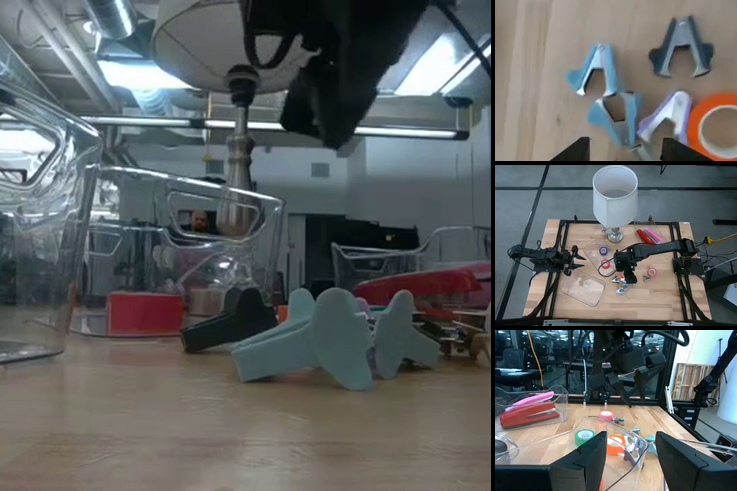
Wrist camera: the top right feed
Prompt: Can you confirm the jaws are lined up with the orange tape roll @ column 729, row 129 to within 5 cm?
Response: no

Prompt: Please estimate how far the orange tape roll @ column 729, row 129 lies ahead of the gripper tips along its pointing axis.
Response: Roughly 10.2 cm ahead of the tips.

